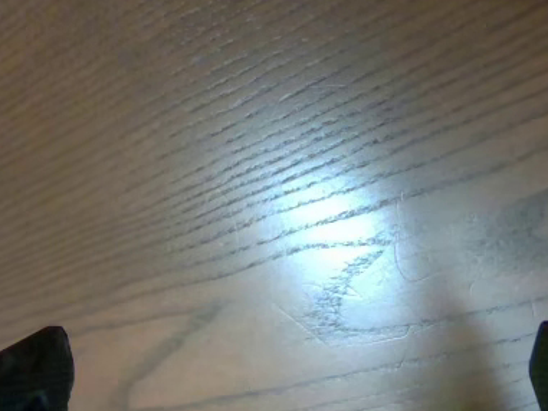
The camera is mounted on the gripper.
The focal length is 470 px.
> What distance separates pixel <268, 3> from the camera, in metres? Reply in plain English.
Pixel <268, 3> appears at a camera distance of 0.161 metres.
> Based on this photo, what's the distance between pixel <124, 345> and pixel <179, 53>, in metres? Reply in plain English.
Pixel <124, 345> and pixel <179, 53> sit about 0.159 metres from each other.
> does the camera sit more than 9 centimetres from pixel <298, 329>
Yes
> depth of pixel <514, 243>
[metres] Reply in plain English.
Pixel <514, 243> appears at a camera distance of 0.192 metres.
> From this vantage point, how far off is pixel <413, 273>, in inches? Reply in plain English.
Pixel <413, 273> appears at a camera distance of 8.1 inches.
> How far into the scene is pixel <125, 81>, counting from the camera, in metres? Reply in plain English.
The estimated depth of pixel <125, 81> from the camera is 0.182 metres.
